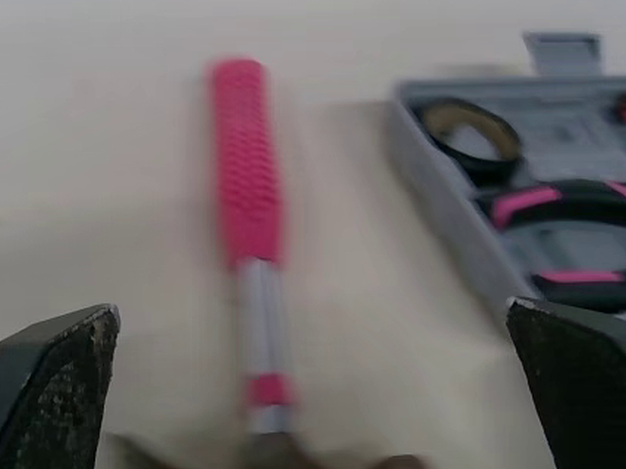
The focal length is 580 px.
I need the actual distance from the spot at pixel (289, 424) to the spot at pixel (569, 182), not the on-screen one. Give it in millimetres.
141 mm
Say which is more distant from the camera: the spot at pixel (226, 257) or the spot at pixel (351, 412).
The spot at pixel (226, 257)
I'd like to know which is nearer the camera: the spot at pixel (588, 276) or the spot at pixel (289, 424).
The spot at pixel (289, 424)
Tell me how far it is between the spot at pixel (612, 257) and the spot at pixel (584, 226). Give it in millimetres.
14 mm
